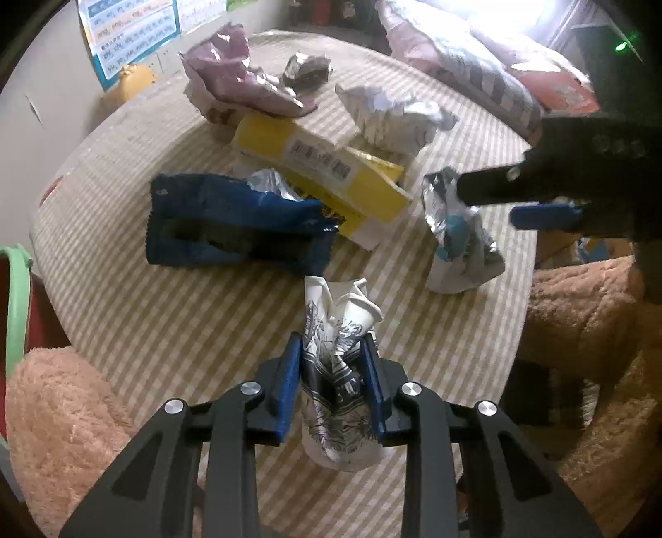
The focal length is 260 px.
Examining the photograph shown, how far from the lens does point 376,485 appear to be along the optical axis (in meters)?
0.115

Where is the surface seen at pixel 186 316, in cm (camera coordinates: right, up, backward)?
(-8.8, -2.3, -13.5)

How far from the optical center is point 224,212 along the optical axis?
12.1 cm

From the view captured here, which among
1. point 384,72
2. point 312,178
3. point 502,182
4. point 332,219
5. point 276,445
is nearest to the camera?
point 276,445

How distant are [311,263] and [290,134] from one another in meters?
0.081

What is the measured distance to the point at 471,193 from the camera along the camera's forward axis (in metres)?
0.106

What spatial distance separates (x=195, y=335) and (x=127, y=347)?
0.054m

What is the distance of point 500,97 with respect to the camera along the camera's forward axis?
300mm

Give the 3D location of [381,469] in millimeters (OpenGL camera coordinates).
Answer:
(30, -115, -120)

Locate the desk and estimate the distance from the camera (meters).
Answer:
(166, 323), 0.131 meters

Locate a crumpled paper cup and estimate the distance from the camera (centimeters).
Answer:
(337, 373), 9.7 centimeters

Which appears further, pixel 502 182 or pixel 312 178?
pixel 312 178

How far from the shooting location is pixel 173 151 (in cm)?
17.5

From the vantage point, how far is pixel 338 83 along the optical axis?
0.237 metres

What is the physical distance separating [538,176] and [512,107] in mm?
459

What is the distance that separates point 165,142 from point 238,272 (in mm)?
162

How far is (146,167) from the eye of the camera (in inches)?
6.54

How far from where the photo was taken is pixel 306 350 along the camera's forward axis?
0.342 ft

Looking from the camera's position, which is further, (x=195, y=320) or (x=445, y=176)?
(x=445, y=176)
